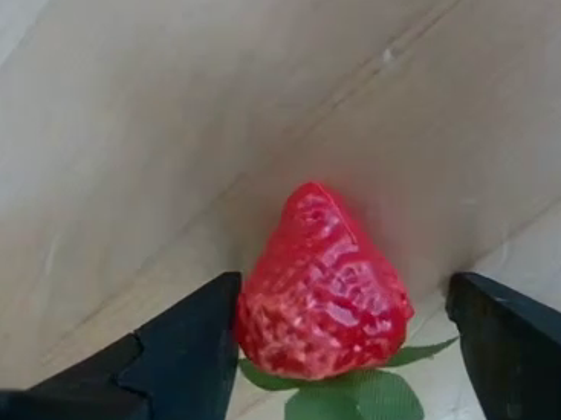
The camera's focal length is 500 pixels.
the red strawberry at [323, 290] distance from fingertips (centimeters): 2.4
